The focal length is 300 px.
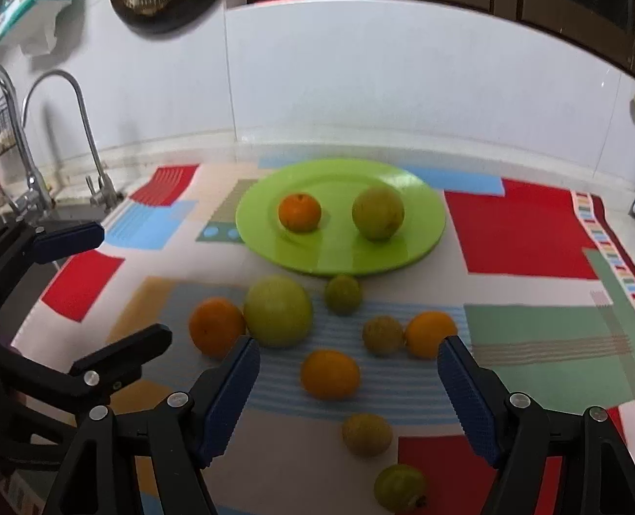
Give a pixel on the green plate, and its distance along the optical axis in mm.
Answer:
(421,243), 256 mm

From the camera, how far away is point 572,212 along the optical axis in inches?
12.38

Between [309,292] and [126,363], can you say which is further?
[309,292]

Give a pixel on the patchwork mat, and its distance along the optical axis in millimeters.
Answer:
(529, 234), 285 millimeters

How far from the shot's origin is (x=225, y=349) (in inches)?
7.23

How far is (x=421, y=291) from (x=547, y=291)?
13.1 centimetres

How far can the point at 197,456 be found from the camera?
59 millimetres

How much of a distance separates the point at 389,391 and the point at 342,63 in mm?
366

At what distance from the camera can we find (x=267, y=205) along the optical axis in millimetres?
324

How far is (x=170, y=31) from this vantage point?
0.31 m

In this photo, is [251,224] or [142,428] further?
[251,224]

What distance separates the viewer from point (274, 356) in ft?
0.66

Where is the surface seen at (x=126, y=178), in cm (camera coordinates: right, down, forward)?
(-36.3, -14.6, 46.8)

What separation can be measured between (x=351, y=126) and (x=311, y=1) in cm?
18.5

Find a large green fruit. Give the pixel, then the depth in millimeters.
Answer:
(278, 310), 185 millimeters

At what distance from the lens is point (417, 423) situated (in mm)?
156

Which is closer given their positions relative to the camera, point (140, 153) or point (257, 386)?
point (257, 386)

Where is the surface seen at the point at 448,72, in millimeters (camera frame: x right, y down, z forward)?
(160, -238, 303)

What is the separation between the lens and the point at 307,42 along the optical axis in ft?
1.02

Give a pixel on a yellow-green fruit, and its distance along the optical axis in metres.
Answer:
(377, 213), 0.257 metres

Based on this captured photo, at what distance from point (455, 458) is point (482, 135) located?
1.286 feet
